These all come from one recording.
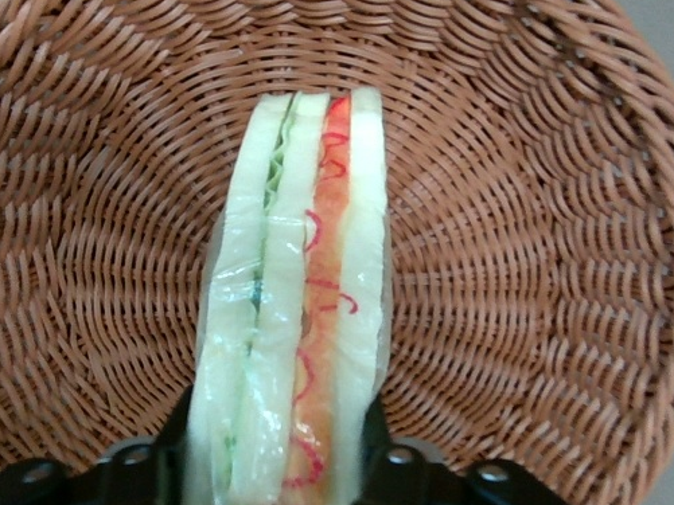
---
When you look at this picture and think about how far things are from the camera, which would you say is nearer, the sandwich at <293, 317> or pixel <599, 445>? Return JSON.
{"answer": "sandwich at <293, 317>"}
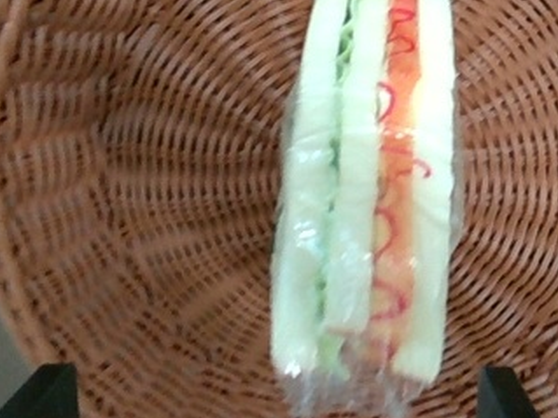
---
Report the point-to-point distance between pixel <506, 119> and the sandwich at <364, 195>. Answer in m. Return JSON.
{"answer_m": 0.107}
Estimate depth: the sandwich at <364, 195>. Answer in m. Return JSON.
{"answer_m": 0.191}
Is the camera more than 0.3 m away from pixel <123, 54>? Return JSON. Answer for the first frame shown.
{"answer": false}
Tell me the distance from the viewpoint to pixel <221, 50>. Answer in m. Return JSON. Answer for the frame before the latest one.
{"answer_m": 0.208}
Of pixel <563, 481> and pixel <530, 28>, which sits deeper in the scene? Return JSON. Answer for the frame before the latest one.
{"answer": "pixel <563, 481>"}
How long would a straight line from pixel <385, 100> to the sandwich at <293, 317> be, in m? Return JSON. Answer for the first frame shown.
{"answer_m": 0.111}
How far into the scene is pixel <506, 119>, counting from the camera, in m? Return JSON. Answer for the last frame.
{"answer_m": 0.268}
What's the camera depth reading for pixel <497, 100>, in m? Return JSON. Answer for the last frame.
{"answer_m": 0.264}
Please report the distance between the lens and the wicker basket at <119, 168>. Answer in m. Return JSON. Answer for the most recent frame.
{"answer_m": 0.299}
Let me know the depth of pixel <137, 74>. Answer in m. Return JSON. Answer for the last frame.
{"answer_m": 0.285}
